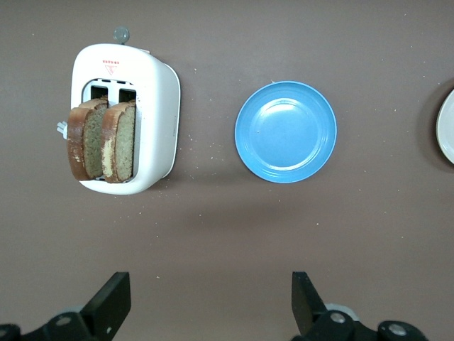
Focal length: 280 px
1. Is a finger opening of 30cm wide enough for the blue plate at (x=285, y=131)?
Yes.
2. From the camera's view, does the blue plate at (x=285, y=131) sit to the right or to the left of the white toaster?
Right.
